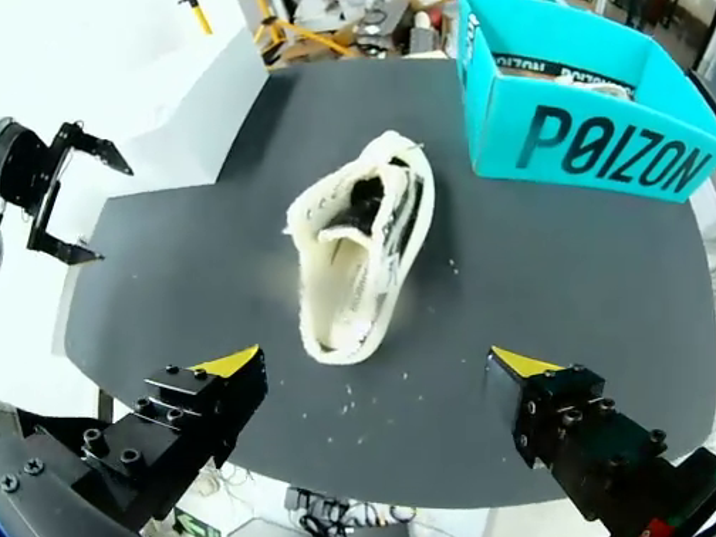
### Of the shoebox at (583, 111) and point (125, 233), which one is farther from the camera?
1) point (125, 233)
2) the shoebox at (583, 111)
1) point (125, 233)

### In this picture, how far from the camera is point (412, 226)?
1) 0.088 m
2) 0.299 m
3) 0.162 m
2) 0.299 m

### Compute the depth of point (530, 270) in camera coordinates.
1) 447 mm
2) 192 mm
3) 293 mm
3) 293 mm

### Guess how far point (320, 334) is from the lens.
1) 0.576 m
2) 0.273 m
2) 0.273 m

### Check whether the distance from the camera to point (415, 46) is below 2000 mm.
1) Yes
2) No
1) Yes

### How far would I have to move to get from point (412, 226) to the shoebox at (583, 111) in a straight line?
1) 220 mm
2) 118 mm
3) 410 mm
1) 220 mm

